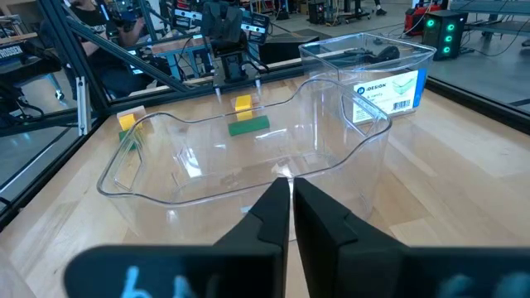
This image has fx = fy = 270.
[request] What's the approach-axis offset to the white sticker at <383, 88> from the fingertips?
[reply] 32.2 centimetres.
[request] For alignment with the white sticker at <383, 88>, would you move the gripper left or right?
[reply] Right.
